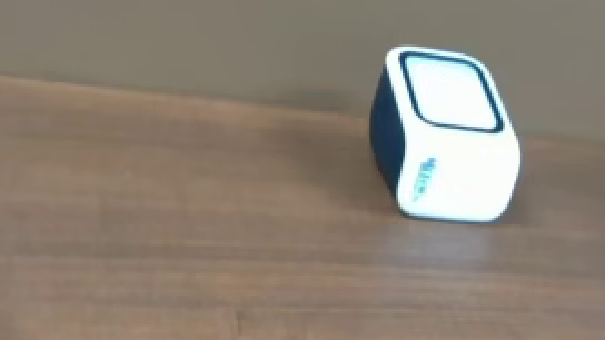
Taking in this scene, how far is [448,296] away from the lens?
0.450 m

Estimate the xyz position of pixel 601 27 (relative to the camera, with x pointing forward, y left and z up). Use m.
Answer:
(0.674, -0.271, 0.129)

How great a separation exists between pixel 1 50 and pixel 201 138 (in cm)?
18.4

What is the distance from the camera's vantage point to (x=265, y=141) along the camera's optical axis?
1.916ft

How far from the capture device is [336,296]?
16.75 inches

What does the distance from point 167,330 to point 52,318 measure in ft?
0.192

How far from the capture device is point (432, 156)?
0.505m

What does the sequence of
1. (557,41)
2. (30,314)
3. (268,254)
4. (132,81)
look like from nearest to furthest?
(30,314)
(268,254)
(132,81)
(557,41)

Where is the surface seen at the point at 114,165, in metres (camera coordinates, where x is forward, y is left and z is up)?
(0.503, 0.133, 0.003)

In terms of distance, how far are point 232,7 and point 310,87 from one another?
0.102 meters

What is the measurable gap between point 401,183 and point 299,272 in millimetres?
118

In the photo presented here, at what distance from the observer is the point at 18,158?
1.582 ft

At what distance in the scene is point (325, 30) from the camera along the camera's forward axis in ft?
2.059

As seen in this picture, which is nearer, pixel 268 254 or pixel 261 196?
pixel 268 254

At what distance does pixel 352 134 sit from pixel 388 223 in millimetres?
140

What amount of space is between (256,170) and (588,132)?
1.228 feet

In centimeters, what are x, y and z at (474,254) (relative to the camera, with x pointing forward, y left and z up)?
(50.1, -11.8, -5.8)

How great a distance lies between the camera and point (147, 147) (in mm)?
536

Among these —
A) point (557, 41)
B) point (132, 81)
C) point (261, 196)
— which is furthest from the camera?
point (557, 41)

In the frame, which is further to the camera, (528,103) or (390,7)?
(528,103)

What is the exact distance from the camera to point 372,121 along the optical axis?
585 millimetres

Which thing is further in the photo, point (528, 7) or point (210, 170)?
point (528, 7)

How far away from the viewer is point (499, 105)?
55.2 cm
